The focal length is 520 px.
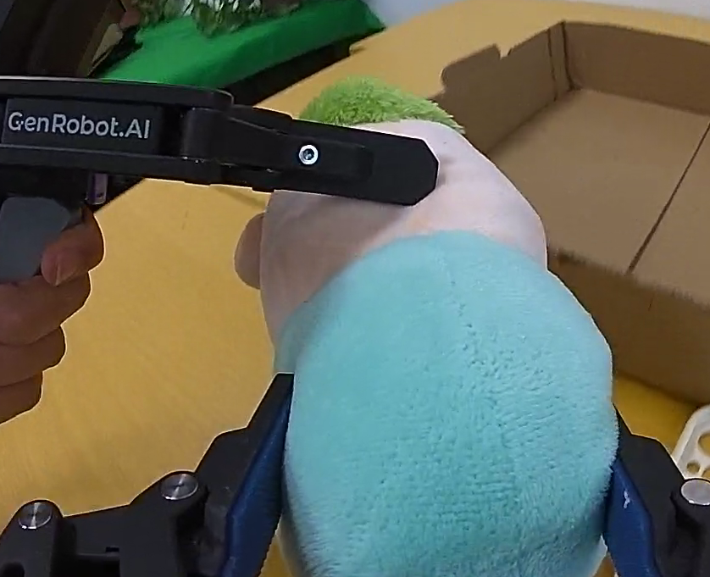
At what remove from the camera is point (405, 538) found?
82 mm

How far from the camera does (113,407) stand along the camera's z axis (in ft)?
1.112

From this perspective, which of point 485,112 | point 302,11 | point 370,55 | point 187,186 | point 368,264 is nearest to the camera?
point 368,264

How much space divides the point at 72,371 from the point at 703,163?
0.554 m

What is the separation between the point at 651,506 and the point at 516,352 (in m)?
0.038

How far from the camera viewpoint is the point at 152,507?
0.078 metres

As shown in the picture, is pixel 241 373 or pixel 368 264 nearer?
pixel 368 264

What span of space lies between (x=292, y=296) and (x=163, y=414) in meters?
0.240

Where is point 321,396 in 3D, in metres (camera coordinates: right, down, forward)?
(-0.007, 0.021, 0.101)

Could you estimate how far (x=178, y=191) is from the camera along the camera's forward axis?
559 mm

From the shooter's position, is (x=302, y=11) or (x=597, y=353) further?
(x=302, y=11)

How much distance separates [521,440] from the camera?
84 millimetres

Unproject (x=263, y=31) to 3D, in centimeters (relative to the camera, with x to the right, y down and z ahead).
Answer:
(-23.0, -58.4, 109.1)

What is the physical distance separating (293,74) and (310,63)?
0.058m

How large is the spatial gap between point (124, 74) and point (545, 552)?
54.36 inches

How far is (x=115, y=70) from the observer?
4.059 ft

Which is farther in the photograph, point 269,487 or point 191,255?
point 191,255

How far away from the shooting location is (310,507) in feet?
0.305

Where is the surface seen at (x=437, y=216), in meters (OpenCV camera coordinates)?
(0.018, -0.016, 0.114)

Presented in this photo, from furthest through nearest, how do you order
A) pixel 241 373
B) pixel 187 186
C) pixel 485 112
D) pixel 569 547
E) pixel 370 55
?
pixel 370 55 → pixel 187 186 → pixel 485 112 → pixel 241 373 → pixel 569 547

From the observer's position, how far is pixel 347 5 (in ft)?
3.870

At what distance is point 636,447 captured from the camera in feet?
0.294

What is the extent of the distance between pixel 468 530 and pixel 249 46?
1.156 metres
